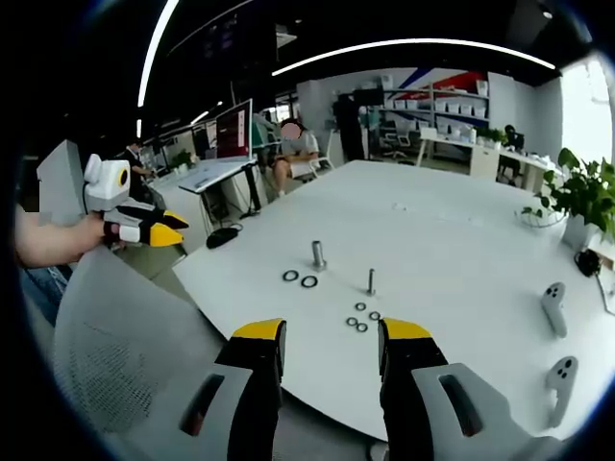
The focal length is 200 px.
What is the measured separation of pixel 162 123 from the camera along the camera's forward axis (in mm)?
3380

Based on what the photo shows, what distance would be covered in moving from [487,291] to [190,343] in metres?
0.570

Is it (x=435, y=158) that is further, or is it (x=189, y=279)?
(x=435, y=158)

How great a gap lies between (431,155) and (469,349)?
16.057ft

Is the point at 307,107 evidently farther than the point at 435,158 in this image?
Yes

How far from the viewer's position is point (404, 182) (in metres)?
0.806

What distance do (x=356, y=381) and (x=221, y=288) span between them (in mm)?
329

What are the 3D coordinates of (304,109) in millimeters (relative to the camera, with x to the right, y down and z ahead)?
(-506, -3454, 4958)

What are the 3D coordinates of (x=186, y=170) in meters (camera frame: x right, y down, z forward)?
(-1.942, -0.884, 2.358)

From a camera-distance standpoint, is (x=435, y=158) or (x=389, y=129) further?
(x=389, y=129)

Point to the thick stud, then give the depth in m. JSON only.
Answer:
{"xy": [318, 254], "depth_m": 0.401}

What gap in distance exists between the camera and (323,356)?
0.252 metres

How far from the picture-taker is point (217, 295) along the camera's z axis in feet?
1.238

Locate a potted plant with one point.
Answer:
(567, 192)

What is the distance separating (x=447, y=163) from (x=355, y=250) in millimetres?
4374

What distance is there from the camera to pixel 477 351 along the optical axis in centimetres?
19.8

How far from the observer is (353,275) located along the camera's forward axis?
0.392 m

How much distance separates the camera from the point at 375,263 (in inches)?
16.19

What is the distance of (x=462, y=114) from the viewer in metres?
3.315
